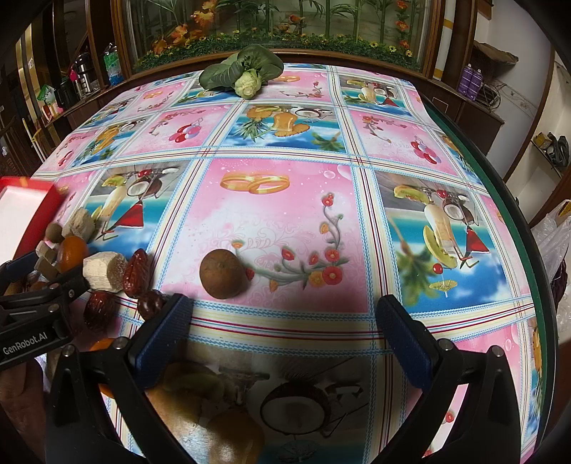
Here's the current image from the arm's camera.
the surface at column 364, row 200 vs the surface at column 220, row 55, which is further away

The surface at column 220, row 55

Estimate the distance from the camera to the surface at column 337, row 300. I need it in cm. A rough figure will do. Spell it out.

Eleven centimetres

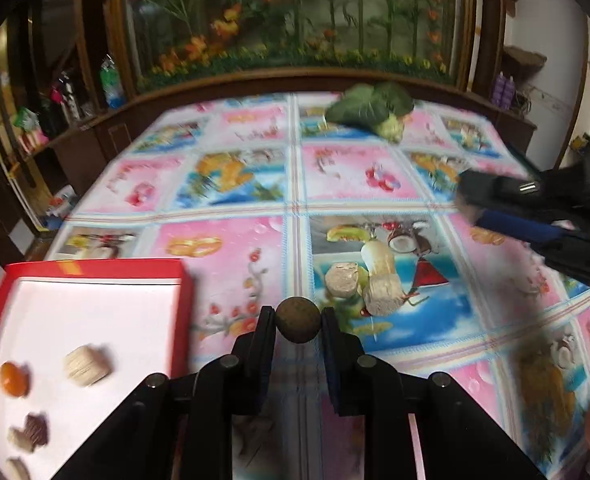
the surface at column 325, row 56 vs the surface at column 450, row 146, which is further away

The surface at column 325, row 56

Estimate the distance from the camera to the surface at column 145, row 418. I need it in cm. A rough figure will do. Spell it out.

Four centimetres

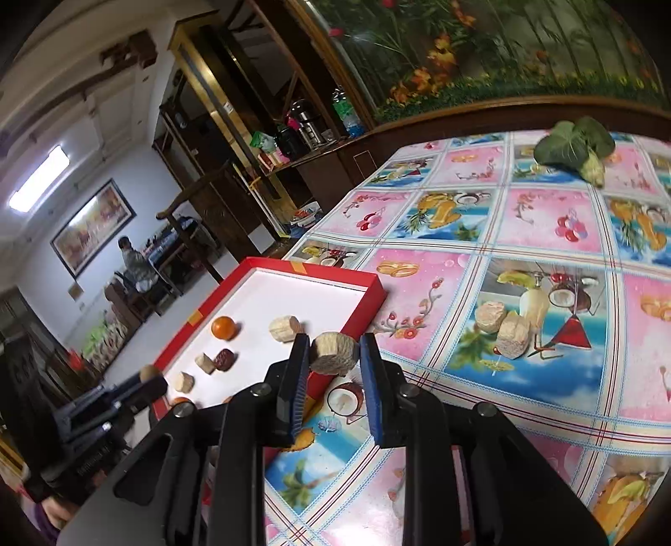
the surface at column 477, row 116 vs the surface at column 449, row 144, which is further away

The surface at column 477, row 116

Estimate the distance from the camera to the surface at column 276, row 303. I need it in cm. A rough figure will do. Spell it out.

Thirty-two centimetres

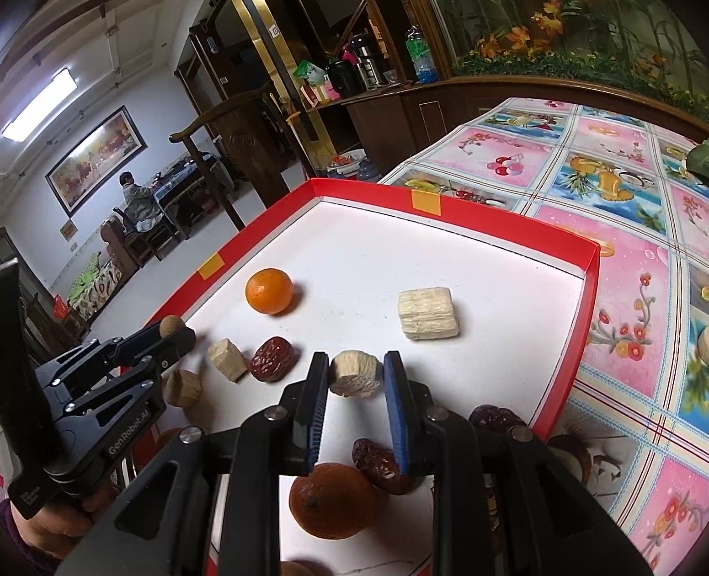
the surface at column 122, row 242 vs the surface at column 162, row 280, which is further away

The surface at column 122, row 242

Estimate the distance from the camera to the surface at column 472, row 71. I need it in cm. A rough figure will do. Spell it out.

Ninety-one centimetres

